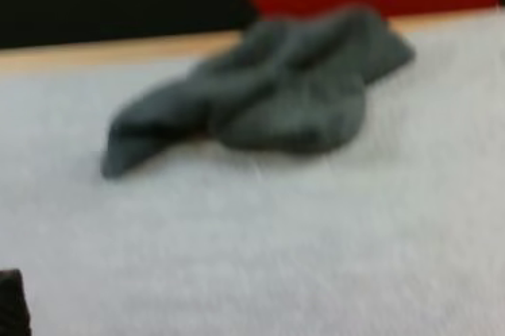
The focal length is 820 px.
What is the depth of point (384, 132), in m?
0.613
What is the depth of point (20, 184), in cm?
62.9
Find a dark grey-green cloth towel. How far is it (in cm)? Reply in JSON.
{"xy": [286, 92], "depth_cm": 62.0}
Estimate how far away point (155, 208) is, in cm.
58.0
